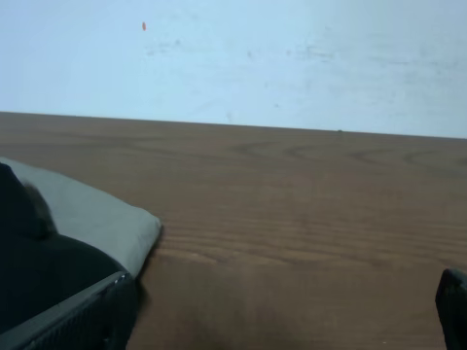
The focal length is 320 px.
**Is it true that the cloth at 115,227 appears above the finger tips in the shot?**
Yes.

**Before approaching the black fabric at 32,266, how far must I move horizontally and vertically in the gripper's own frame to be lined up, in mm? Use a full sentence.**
To center the black fabric at 32,266 on the tool axis, the gripper moves 162 mm to the left and 72 mm down.

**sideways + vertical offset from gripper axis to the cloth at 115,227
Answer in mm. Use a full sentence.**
To center the cloth at 115,227 on the tool axis, the gripper moves 147 mm to the left and 92 mm down.

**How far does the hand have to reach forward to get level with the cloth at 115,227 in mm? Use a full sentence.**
Moving straight along its axis, the tool tip reaches the level of the cloth at 115,227 after 160 mm.

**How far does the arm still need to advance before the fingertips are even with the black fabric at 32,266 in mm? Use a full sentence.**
Moving straight along its axis, the tool tip reaches the level of the black fabric at 32,266 after 86 mm.

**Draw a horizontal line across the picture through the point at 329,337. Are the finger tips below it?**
No.

